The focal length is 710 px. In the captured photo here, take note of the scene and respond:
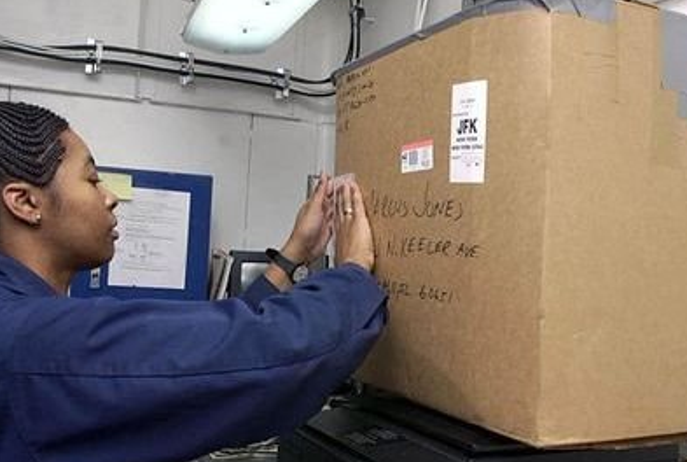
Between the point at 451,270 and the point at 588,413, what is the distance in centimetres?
25

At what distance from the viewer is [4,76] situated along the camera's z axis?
2492 millimetres

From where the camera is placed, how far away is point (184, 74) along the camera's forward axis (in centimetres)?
267

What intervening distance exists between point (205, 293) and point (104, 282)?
371 mm

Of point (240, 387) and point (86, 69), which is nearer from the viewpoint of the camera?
point (240, 387)

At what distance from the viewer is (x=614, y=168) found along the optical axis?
864 mm

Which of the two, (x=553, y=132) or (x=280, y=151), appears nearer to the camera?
(x=553, y=132)

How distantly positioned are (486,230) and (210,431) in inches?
16.5

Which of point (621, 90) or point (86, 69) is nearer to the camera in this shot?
point (621, 90)

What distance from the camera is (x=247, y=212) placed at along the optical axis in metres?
2.82

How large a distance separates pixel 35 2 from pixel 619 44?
2261mm

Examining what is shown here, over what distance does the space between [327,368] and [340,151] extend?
492mm

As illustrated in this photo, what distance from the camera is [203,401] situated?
0.81 m

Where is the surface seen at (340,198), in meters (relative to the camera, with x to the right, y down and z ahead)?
(-0.01, -0.05, 1.16)

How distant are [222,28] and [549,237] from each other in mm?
1670

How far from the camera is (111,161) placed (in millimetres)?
2626

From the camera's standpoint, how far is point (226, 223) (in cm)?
279

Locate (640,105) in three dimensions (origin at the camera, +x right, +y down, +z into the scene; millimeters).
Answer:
(368, -154, 888)

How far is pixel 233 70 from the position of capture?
2766 millimetres

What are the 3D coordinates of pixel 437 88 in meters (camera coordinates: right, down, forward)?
(0.13, -0.19, 0.97)

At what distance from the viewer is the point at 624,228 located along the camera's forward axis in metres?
0.87
